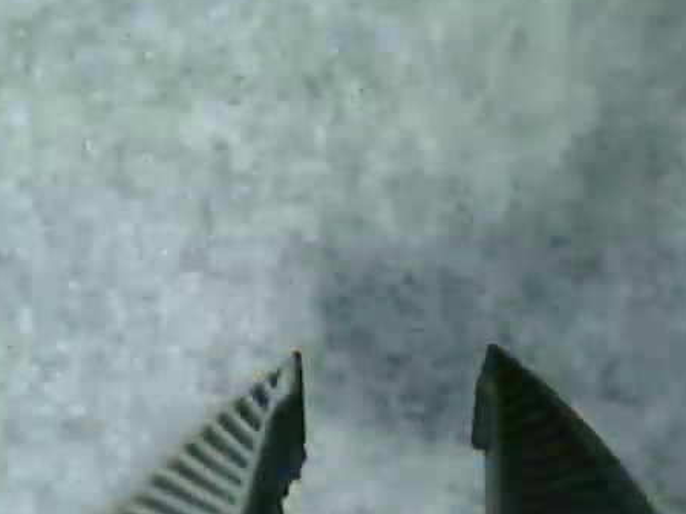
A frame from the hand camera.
Question: Check whether the distance from the camera to the spot at <584, 152> exceeds 53 mm. (yes/no)
Answer: yes

Question: Check whether the distance from the camera to the spot at <313, 279> exceeds 80 mm. (yes/no)
Answer: yes

Question: Check whether the distance from the camera to the spot at <308, 179> exceeds 50 mm. (yes/no)
Answer: yes

Question: Check whether the distance from the camera to the spot at <155, 513> exceeds 200 mm. (yes/no)
Answer: no

Question: Check whether the distance from the camera to the spot at <470, 349> exceeds 200 mm. (yes/no)
Answer: no

Question: Check whether the distance from the camera to the spot at <241, 217> exceeds 74 mm. (yes/no)
Answer: yes

Question: What's the z-distance of the spot at <173, 6> from the camera?
Answer: Its depth is about 125 mm.

